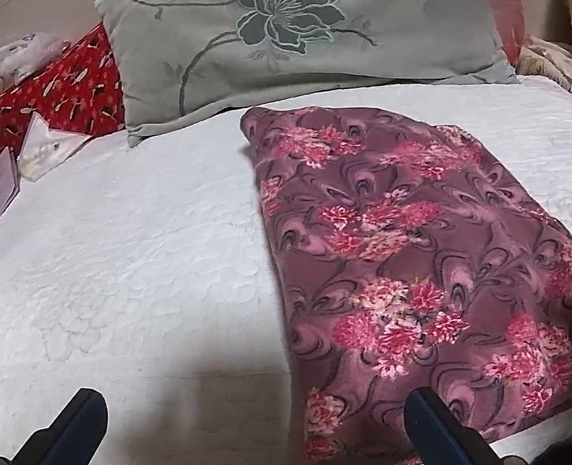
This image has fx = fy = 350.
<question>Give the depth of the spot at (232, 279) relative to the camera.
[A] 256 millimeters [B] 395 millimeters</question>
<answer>[A]</answer>
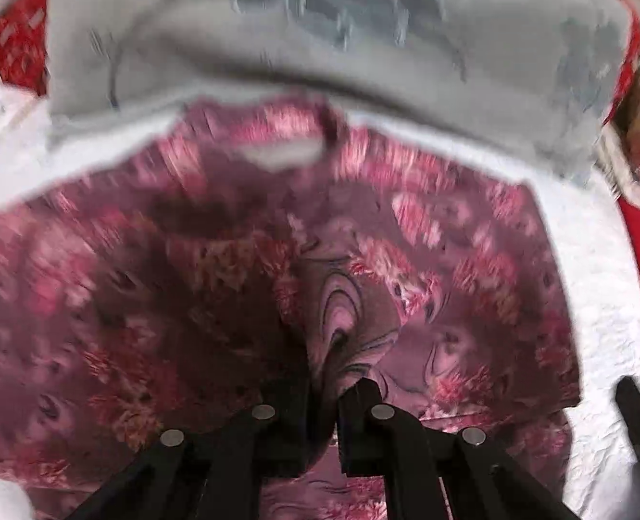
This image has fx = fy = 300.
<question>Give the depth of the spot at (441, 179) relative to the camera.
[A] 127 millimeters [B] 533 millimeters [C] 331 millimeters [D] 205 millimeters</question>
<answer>[D]</answer>
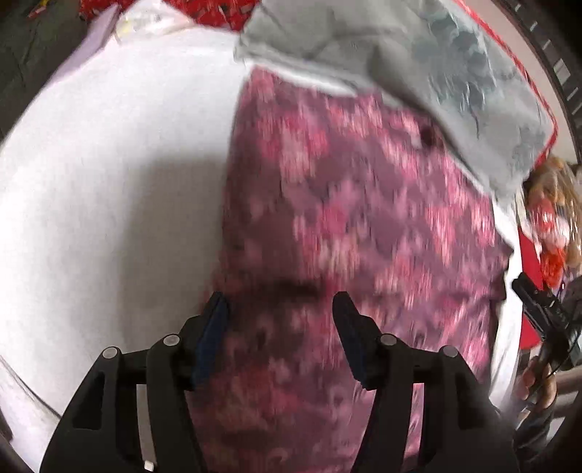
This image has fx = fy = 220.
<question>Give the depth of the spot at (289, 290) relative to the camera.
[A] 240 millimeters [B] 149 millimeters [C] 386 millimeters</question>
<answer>[B]</answer>
